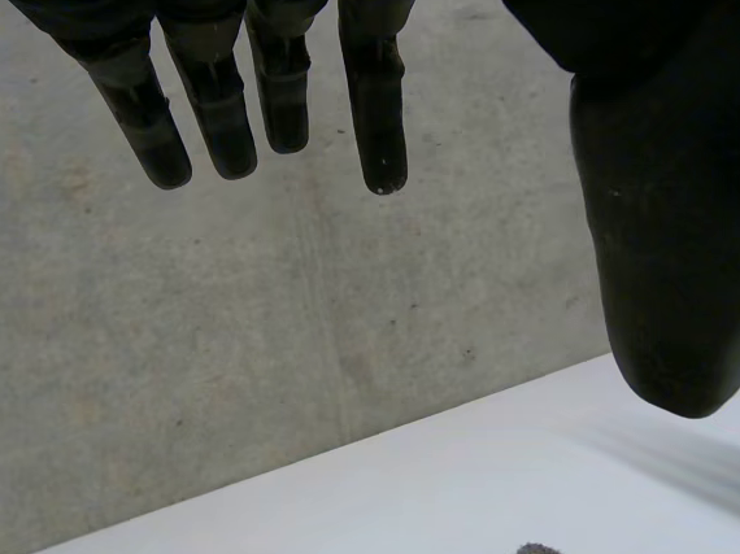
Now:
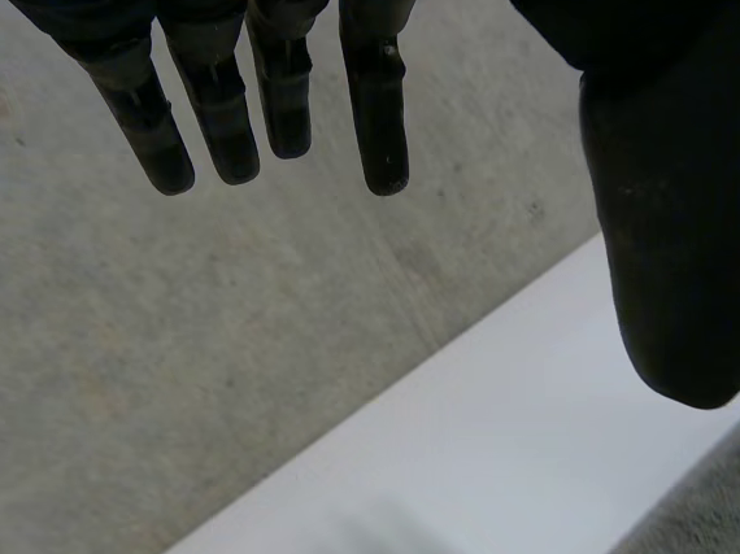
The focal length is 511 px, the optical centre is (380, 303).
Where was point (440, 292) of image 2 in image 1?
[367, 398]
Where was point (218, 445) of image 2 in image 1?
[156, 467]
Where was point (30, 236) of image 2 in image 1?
[67, 278]
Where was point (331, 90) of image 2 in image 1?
[331, 223]
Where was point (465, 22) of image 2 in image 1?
[457, 195]
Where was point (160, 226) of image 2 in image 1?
[165, 294]
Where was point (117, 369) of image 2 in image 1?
[98, 390]
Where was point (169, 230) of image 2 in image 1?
[171, 299]
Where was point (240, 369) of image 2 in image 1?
[191, 415]
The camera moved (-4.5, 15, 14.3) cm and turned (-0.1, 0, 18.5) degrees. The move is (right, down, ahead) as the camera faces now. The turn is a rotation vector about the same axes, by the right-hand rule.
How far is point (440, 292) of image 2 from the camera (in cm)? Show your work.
Match in image 1: (367, 398)
Lens distortion: small
Corrected for the turn = (367, 398) rotated by (0.1, 0, -18.5) degrees = (398, 396)
Parallax in y = 396 - 292 = 104 px
Pixels from centre = 396 - 303 = 93 px
Depth = (focal length * move down - pixels from centre * move ahead) / parallax = (511 * 15 - 93 * 14.3) / 104 = (7665 - 1329.9) / 104 = 6335.1 / 104 = 60.9 cm
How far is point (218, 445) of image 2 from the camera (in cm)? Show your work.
Match in image 1: (156, 467)
Lens distortion: small
Corrected for the turn = (156, 467) rotated by (0.1, 0, -18.5) degrees = (220, 529)
Parallax in y = 529 - 445 = 84 px
Pixels from centre = 529 - 303 = 226 px
Depth = (focal length * move down - pixels from centre * move ahead) / parallax = (511 * 15 - 226 * 14.3) / 84 = (7665 - 3231.8) / 84 = 4433.2 / 84 = 52.8 cm
